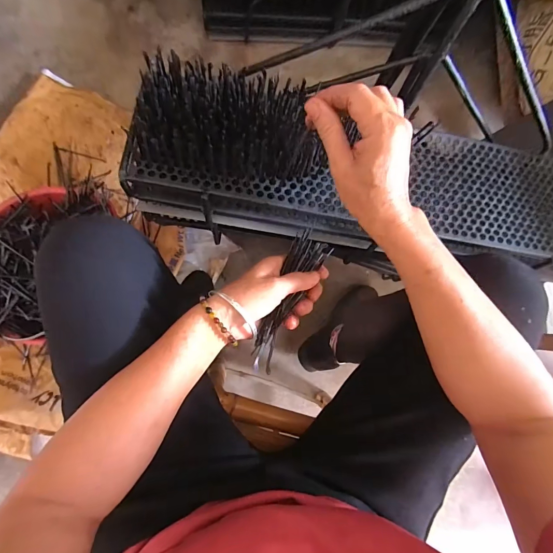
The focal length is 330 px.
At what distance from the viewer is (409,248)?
11.08 inches

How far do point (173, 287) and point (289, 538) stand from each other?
262 mm

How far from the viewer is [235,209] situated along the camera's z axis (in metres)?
0.413

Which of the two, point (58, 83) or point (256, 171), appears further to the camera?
point (58, 83)

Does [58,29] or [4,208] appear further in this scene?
[58,29]

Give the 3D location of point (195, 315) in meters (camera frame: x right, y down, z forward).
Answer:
(-0.077, 0.039, 0.310)

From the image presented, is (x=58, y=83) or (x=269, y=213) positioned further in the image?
(x=58, y=83)

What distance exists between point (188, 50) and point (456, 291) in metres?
0.879

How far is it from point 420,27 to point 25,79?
0.878 m

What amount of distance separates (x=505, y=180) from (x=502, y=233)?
0.075 meters

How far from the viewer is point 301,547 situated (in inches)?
8.99

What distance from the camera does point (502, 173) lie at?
1.426 feet

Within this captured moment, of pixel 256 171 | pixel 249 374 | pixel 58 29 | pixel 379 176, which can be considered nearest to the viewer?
pixel 379 176

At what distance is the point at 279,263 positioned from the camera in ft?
1.163

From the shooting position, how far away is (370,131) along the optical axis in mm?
262

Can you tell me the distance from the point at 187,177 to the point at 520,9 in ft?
3.236

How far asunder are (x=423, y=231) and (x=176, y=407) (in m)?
0.278

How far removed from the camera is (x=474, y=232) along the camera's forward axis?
0.407 m

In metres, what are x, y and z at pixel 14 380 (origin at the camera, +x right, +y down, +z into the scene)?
(-0.577, 0.233, 0.710)

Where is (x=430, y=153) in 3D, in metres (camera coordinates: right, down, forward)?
(0.196, -0.152, 0.432)

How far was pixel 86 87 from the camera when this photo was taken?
82.3 cm

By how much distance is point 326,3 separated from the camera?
790 millimetres

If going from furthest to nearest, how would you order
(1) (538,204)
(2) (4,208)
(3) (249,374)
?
1. (3) (249,374)
2. (2) (4,208)
3. (1) (538,204)
